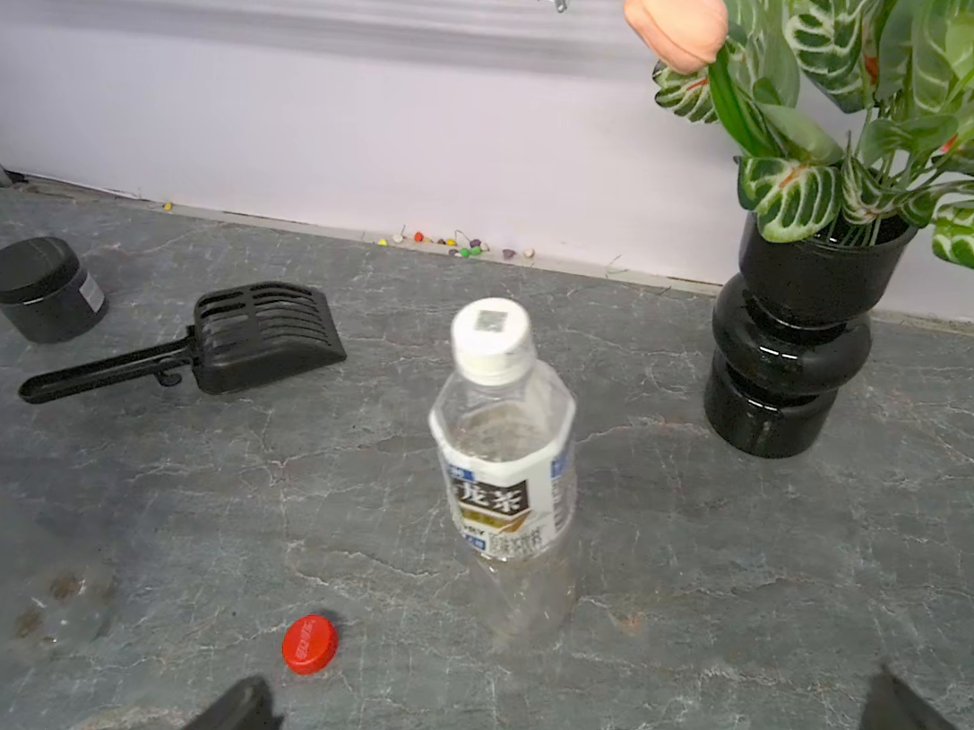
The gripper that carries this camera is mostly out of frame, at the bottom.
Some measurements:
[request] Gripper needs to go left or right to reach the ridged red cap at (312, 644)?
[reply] Left
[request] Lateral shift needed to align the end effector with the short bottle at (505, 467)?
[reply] Left by 2.4 cm
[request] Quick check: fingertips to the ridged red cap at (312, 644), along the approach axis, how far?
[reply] 18.5 cm
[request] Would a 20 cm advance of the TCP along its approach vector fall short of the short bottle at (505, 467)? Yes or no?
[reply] No
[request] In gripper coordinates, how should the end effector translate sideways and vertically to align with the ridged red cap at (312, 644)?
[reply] Left by 14.8 cm, then down by 20.1 cm
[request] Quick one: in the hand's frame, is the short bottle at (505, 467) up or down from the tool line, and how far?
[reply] Down by 5.0 cm
